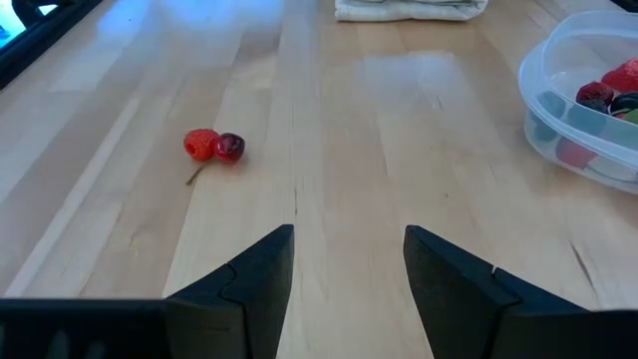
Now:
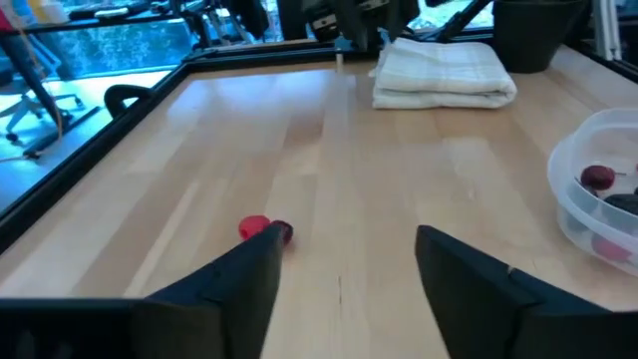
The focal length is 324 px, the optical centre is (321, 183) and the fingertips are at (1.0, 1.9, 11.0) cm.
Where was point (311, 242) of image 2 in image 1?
[264, 154]
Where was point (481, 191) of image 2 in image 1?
[446, 104]
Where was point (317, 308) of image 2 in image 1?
[270, 219]
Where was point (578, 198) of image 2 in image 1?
[549, 103]
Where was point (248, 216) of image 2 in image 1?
[195, 130]
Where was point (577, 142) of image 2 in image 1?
[548, 48]
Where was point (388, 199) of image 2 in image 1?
[348, 113]
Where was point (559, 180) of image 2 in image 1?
[530, 87]
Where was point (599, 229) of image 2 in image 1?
[566, 132]
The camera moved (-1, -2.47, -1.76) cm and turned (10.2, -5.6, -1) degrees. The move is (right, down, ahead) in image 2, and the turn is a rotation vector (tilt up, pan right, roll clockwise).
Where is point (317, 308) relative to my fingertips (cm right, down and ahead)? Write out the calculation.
In image 1: (270, 219)
Lens distortion: small
Corrected for the turn = (270, 219) rotated by (-10.2, 5.6, 1) degrees = (300, 278)
Parallax in y = 278 - 308 = -30 px
Pixels from centre = 278 - 183 = 95 px
Depth = (focal length * move down - pixels from centre * move ahead) / parallax = (324 * (-2.47) - 95 * (-1.76)) / (-30) = (-800.28 - (-167.2)) / (-30) = -633.08 / (-30) = 21.1 cm
Right of the camera = (x - centre x) * depth / focal length = (317 - 321) * 21.1 / 324 = -0.3 cm
Down from the camera = (y - centre y) * depth / focal length = (308 - 183) * 21.1 / 324 = 8.1 cm
Offset = (right, down, depth) - fingertips = (-0.3, 8.1, 21.1) - (1.0, 1.9, 11.0) = (-1.3, 6.2, 10.1) cm
Would the fingertips close on that exact spot? no
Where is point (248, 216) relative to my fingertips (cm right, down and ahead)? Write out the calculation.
In image 1: (195, 130)
Lens distortion: small
Corrected for the turn = (195, 130) rotated by (-10.2, 5.6, 1) degrees = (232, 187)
Parallax in y = 187 - 216 = -29 px
Pixels from centre = 187 - 183 = 4 px
Depth = (focal length * move down - pixels from centre * move ahead) / parallax = (324 * (-2.47) - 4 * (-1.76)) / (-29) = (-800.28 - (-7.04)) / (-29) = -793.24 / (-29) = 27.4 cm
Right of the camera = (x - centre x) * depth / focal length = (248 - 321) * 27.4 / 324 = -6.2 cm
Down from the camera = (y - centre y) * depth / focal length = (216 - 183) * 27.4 / 324 = 2.8 cm
Offset = (right, down, depth) - fingertips = (-6.2, 2.8, 27.4) - (1.0, 1.9, 11.0) = (-7.2, 0.9, 16.4) cm
Would the fingertips close on that exact spot? no
